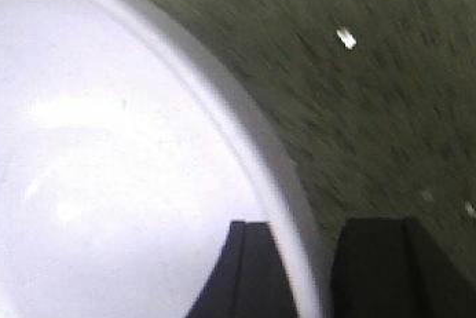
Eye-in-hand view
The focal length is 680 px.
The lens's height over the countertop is 22.0 centimeters.
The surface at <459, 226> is 0.0 centimeters above the countertop.
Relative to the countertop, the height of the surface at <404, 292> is 12.3 centimeters.
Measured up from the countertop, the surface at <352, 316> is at 12.8 centimeters.
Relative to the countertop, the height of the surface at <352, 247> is 11.4 centimeters.
